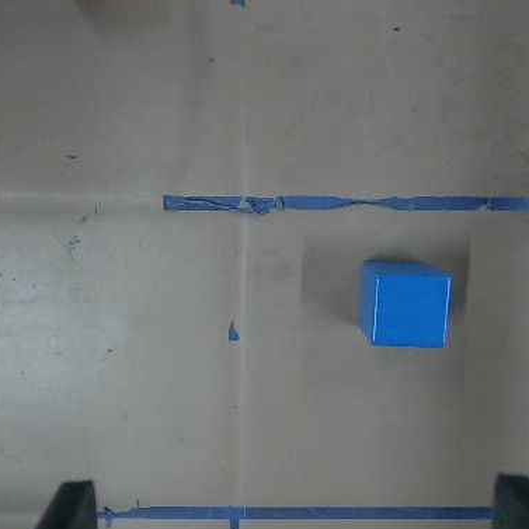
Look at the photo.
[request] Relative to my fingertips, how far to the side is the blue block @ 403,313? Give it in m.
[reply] right: 0.091m
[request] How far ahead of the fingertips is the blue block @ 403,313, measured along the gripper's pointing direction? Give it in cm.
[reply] 26.4cm
